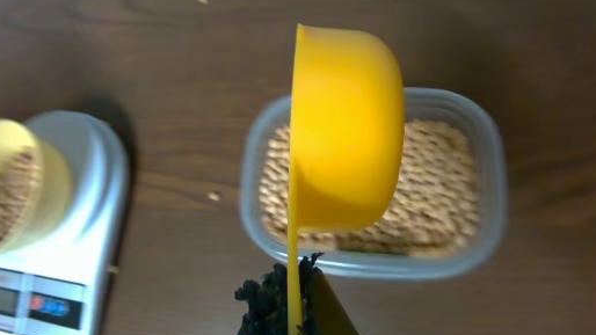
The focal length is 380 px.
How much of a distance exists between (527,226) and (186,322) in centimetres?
27.6

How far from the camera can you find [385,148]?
0.10m

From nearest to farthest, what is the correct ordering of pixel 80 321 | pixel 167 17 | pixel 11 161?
1. pixel 80 321
2. pixel 11 161
3. pixel 167 17

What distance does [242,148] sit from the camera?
345 mm

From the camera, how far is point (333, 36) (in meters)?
0.10

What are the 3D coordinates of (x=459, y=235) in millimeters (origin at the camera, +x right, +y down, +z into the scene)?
(97, 41, 229)

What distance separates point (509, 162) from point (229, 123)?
238 mm

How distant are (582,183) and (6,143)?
47.8 centimetres

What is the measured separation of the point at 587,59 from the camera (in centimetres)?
29.6

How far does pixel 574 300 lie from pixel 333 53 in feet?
0.86

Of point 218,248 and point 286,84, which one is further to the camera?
point 286,84

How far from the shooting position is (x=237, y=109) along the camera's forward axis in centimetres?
35.8

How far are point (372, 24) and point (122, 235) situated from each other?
1.007ft

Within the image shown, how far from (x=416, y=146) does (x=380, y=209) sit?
0.563 feet

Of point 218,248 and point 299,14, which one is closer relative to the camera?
point 218,248

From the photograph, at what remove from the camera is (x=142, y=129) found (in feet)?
1.24

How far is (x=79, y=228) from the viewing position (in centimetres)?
32.4

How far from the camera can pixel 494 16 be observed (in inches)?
12.73

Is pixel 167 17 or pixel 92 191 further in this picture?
pixel 167 17

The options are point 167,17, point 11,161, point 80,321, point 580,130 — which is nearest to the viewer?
point 580,130

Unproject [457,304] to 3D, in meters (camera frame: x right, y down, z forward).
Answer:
(0.113, 0.097, 0.271)

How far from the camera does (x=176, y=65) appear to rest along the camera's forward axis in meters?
0.39

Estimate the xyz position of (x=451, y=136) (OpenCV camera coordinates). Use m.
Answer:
(0.102, -0.021, 0.253)
